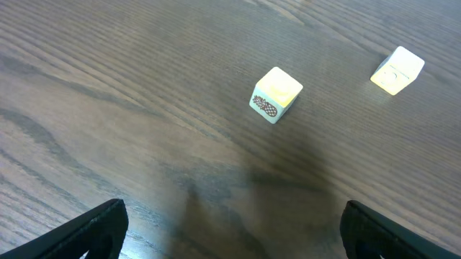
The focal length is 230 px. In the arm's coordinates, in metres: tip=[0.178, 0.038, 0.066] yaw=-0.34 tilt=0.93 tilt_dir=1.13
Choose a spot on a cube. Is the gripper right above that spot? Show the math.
Cube: pixel (277, 89)
Where the gripper would land: (215, 226)
Offset right in the image: about 0.043 m
Offset up in the image: about 0.098 m
Image right, in the arm's axes = (cos(yaw), sin(yaw)) = (cos(-0.34), sin(-0.34)) = (0.943, -0.333)
Image up, in the arm's axes = (-sin(yaw), cos(yaw)) = (0.333, 0.943)
Move = offset right * image right + offset up * image up = 0.043 * (0.943, -0.333) + 0.098 * (0.333, 0.943) = (0.073, 0.078) m
Target = tip + move = (0.178, 0.038) + (0.073, 0.078) = (0.251, 0.116) m
Distance to move = sqrt(0.073^2 + 0.078^2) = 0.107 m
Lined up (within 0.02 m)? 0.107 >= 0.02, so no
